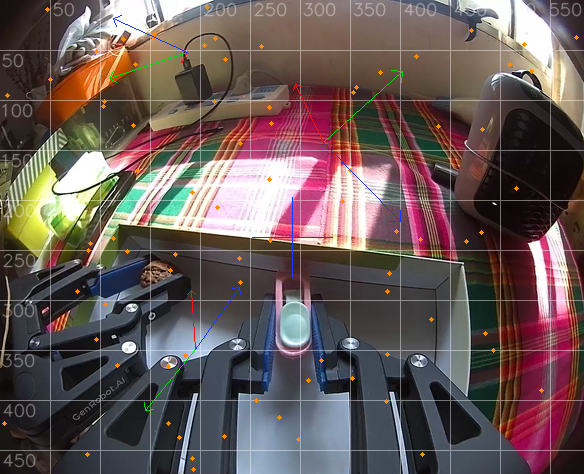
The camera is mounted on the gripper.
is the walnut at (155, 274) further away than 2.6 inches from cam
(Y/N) Y
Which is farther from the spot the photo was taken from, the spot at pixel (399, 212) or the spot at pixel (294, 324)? The spot at pixel (399, 212)
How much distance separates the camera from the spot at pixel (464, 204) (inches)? 5.7 inches
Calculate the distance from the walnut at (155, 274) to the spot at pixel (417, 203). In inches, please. 8.2 inches
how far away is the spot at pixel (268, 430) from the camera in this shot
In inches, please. 3.6 inches
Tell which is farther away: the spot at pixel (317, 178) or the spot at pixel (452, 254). The spot at pixel (317, 178)
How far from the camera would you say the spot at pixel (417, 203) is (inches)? 6.6 inches
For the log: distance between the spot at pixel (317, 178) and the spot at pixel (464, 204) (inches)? 5.2 inches
